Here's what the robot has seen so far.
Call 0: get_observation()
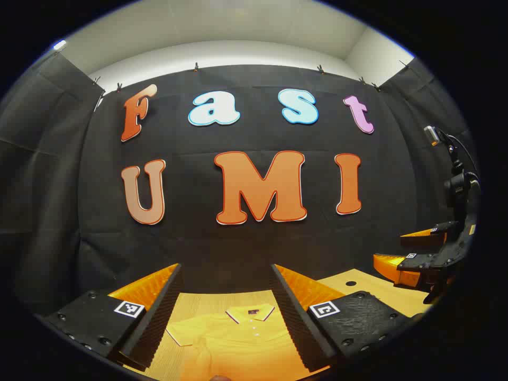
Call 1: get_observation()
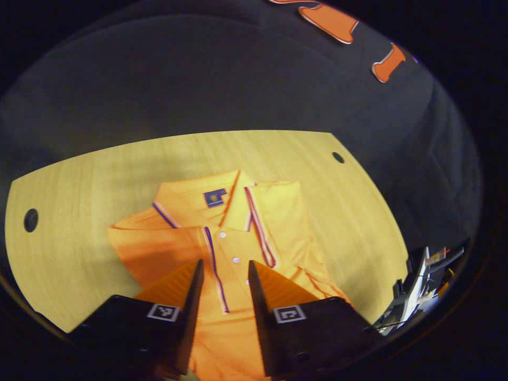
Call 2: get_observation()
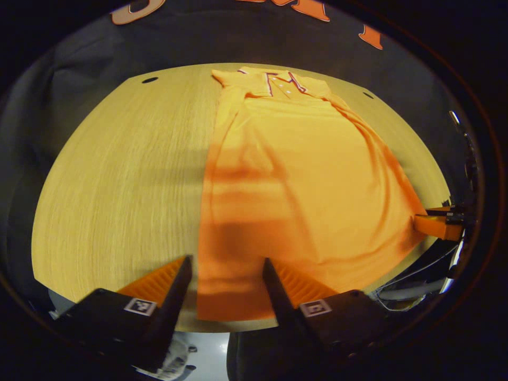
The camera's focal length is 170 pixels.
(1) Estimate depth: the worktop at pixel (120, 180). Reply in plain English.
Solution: It's roughly 0.160 m from the lens.
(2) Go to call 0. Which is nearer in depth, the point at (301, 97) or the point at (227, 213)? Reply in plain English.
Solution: The point at (227, 213) is closer to the camera.
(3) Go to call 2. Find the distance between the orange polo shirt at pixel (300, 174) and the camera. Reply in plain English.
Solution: 0.194 m.
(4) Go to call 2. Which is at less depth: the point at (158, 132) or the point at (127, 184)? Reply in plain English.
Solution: It's the point at (127, 184).
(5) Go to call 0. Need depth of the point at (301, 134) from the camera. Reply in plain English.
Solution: Looks like 0.721 m.
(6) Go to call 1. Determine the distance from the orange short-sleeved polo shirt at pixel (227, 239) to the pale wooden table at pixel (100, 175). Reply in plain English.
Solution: Around 0.281 m, point to point.
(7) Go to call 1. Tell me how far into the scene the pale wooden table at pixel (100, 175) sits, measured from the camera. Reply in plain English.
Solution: It's 0.223 m away.
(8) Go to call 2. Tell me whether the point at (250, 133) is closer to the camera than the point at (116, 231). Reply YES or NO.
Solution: NO.
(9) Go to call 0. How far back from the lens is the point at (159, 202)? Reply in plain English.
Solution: Roughly 0.587 m.
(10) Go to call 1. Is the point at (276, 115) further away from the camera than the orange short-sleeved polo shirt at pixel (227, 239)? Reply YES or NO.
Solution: YES.
